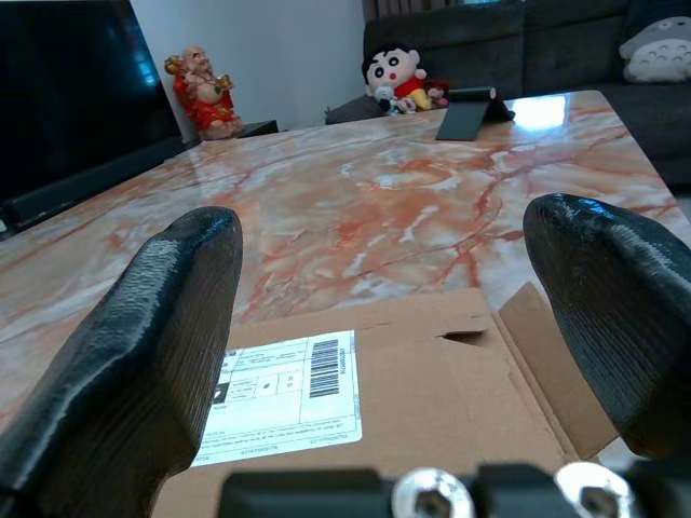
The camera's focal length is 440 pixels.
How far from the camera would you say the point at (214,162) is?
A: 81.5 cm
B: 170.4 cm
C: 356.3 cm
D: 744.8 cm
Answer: A: 81.5 cm
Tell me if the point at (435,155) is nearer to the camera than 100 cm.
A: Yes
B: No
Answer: A: Yes
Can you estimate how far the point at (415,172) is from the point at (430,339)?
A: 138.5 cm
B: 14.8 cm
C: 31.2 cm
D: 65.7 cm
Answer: C: 31.2 cm
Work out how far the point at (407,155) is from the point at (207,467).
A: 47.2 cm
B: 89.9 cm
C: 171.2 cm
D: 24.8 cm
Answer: A: 47.2 cm
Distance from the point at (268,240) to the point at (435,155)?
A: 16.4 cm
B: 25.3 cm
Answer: B: 25.3 cm
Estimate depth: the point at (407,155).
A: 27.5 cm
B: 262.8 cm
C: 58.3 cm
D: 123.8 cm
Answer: C: 58.3 cm
